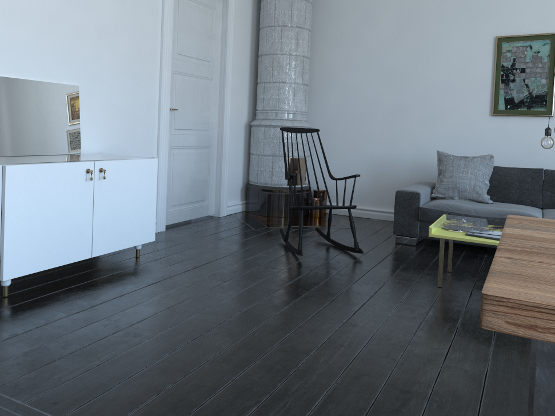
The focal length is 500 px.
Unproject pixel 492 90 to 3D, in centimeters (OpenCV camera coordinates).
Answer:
(222, -121, 511)

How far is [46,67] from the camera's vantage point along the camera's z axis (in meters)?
3.35

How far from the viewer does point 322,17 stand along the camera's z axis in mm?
5819

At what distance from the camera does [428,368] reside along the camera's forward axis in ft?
7.32

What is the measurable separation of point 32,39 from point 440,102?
4001mm

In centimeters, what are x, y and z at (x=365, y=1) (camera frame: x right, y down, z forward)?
(102, -237, 557)

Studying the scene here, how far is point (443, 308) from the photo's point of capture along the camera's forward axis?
9.72ft

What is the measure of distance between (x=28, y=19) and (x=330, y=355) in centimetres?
279

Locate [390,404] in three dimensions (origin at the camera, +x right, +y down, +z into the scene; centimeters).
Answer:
(41, 71, 194)

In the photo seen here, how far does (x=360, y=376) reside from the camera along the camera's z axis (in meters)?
2.13

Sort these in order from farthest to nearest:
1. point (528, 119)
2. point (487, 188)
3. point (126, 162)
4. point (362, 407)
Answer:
1. point (528, 119)
2. point (487, 188)
3. point (126, 162)
4. point (362, 407)

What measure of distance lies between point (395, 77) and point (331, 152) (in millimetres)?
1137

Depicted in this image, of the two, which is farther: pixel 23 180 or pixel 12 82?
pixel 12 82

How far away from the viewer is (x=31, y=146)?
10.8ft

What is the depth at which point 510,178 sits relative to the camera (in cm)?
478

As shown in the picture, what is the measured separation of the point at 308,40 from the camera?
560 centimetres

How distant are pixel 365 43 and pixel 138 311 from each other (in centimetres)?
418

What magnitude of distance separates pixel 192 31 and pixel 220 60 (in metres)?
0.56

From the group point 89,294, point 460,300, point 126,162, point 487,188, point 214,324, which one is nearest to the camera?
point 214,324

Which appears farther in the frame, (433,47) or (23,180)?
(433,47)

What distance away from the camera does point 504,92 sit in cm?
506

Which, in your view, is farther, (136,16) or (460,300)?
(136,16)

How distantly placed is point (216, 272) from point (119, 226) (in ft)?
2.37
